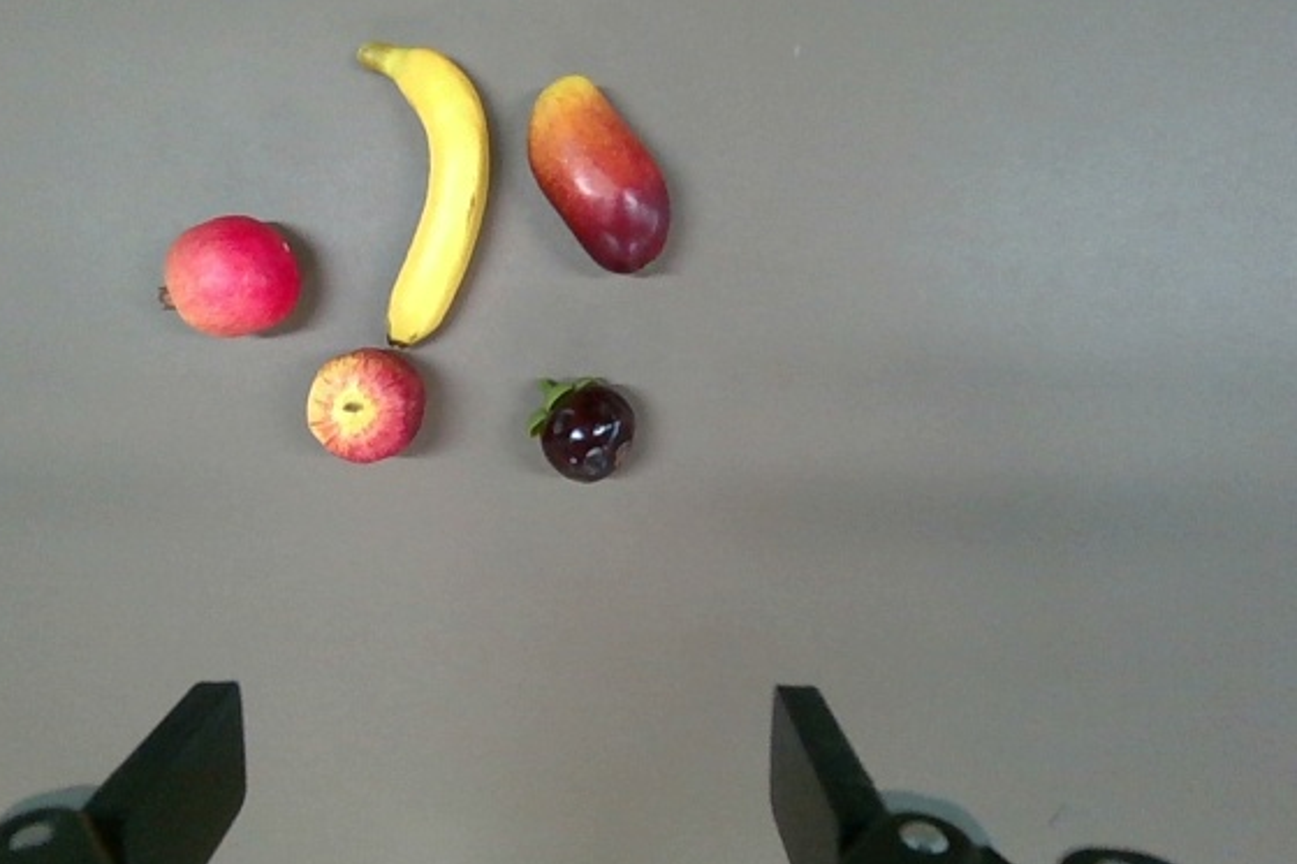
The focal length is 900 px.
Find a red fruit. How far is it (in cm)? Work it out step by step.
Pixel: (235, 279)
Endpoints: (165, 276), (299, 276)
Apparent size = 299 - 165 = 134 px
Actual size ~ 7.8 cm
Depth = focal length * actual size / apparent size = 900 * 7.8 / 134 = 52.4 cm
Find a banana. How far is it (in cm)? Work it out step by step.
Pixel: (429, 79)
Endpoints: (417, 47), (446, 316)
Apparent size = sqrt((446 - 417)**2 + (316 - 47)**2) = 271 px
Actual size ~ 16.5 cm
Depth = focal length * actual size / apparent size = 900 * 16.5 / 271 = 54.8 cm
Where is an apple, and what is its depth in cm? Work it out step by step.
Pixel: (367, 394)
Endpoints: (306, 405), (424, 405)
Apparent size = 424 - 306 = 118 px
Actual size ~ 7.1 cm
Depth = focal length * actual size / apparent size = 900 * 7.1 / 118 = 54.2 cm
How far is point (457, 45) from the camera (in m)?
0.57
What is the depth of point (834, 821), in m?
0.12
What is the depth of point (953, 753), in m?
0.59
